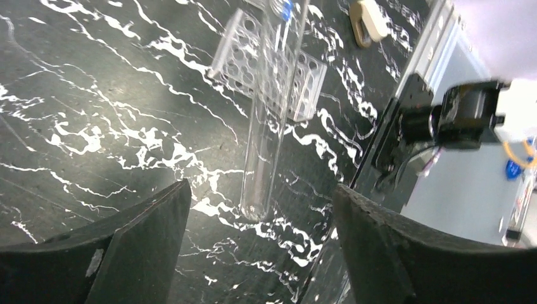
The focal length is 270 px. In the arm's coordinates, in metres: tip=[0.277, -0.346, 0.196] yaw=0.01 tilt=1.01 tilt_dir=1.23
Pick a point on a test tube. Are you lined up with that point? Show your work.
Test tube: at (284, 12)
Spot straight below the gripper: (185, 175)
Offset right in the picture ≈ 0.122 m
Offset up in the picture ≈ 0.214 m
Picture right, in the arm's axes = (cos(yaw), sin(yaw)) = (cos(0.01), sin(0.01)) = (1.000, 0.010)
Picture up, in the arm's axes = (-sin(yaw), cos(yaw)) = (-0.010, 1.000)
Move = offset right · picture right + offset up · picture up = 0.122 · (1.000, 0.010) + 0.214 · (-0.010, 1.000) = (0.120, 0.215) m
Goal = tip + move = (0.277, -0.346) + (0.120, 0.215) = (0.397, -0.131) m
Distance to move = √(0.120² + 0.215²) = 0.246 m
Lined up (within 0.02 m)? 0.246 ≥ 0.02, so no
